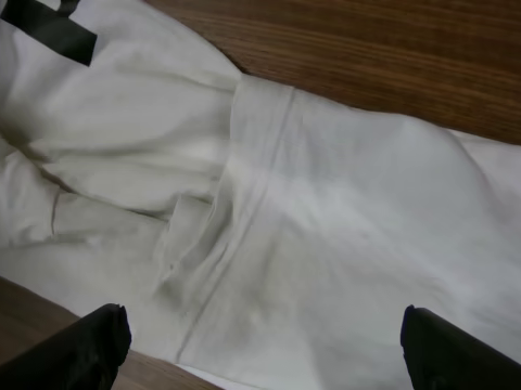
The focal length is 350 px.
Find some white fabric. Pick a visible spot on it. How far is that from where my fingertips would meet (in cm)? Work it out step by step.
Where the fingertips would meet: at (264, 322), depth ≈ 9.5 cm
White fabric: at (372, 212), depth ≈ 18.5 cm
Forward = object depth − fingertip depth = 18.5 − 9.5 = 9.0 cm
Right of the fingertips ≈ 5.7 cm
Down from the fingertips ≈ -2.5 cm
Straight-line distance = √(forward² + right² + down²) = √(9.0² + 5.7² + (-2.5)²) = 10.9 cm
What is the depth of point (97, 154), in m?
0.23
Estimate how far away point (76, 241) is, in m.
0.23
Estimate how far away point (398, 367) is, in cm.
18.0
